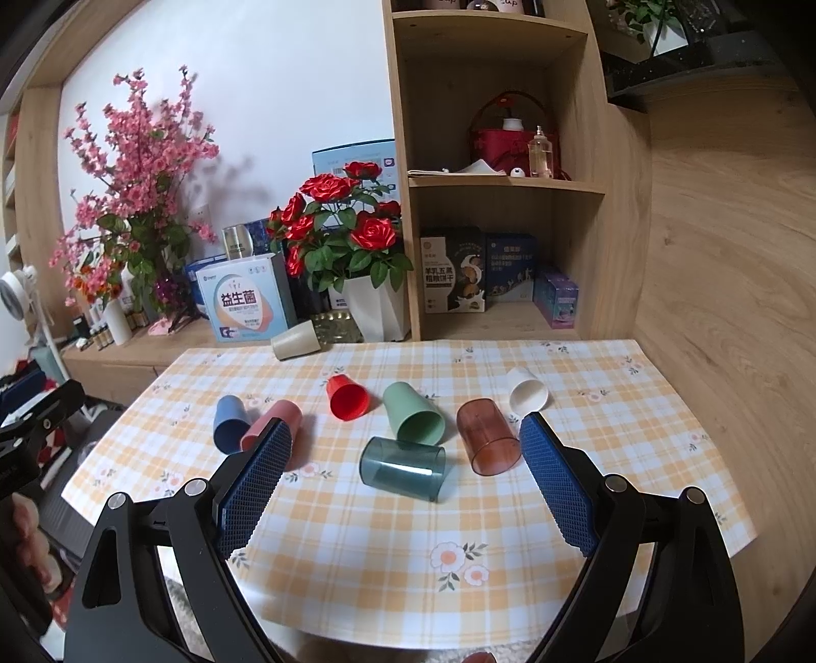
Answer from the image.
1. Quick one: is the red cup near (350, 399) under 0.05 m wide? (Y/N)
N.
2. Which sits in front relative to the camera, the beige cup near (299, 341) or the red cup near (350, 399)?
It looks like the red cup is nearer.
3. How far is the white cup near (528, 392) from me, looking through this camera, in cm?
The camera is 48.6 cm from the white cup near (528, 392).
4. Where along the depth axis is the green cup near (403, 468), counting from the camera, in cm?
It's roughly 34.1 cm from the lens.
